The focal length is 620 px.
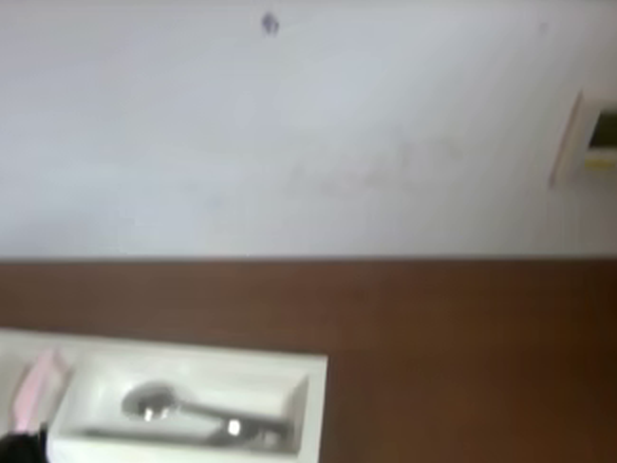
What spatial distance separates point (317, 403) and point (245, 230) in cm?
27.4

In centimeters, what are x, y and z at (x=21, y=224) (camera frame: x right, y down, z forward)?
(-36.6, -0.9, 80.3)

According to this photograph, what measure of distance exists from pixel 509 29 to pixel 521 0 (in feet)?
0.098

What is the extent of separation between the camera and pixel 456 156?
72.9 centimetres

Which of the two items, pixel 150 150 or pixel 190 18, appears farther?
pixel 150 150

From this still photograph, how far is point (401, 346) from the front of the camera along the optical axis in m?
0.735

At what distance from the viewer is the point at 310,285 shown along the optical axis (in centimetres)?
80.4

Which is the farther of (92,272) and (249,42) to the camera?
(92,272)

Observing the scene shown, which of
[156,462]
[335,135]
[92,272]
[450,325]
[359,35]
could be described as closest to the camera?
[156,462]

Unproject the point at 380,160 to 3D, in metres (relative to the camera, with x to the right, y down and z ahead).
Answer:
(0.087, -0.085, 0.734)

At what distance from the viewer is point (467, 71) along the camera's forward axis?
65.5 centimetres

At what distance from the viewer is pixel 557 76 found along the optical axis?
65.9cm

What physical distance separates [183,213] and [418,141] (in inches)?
12.09

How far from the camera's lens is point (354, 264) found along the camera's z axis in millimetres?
835

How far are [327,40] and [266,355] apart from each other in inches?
13.20

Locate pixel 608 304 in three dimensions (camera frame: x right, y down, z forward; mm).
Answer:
(393, 95, 785)

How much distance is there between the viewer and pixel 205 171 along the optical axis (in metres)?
0.745

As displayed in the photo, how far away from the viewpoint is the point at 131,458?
0.590 metres

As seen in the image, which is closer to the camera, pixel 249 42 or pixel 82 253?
pixel 249 42

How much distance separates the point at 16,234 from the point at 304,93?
43.0 centimetres

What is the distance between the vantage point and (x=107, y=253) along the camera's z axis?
2.746 feet

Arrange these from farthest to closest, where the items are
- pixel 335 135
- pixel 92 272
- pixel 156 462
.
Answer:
pixel 92 272, pixel 335 135, pixel 156 462

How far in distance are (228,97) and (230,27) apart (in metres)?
0.080
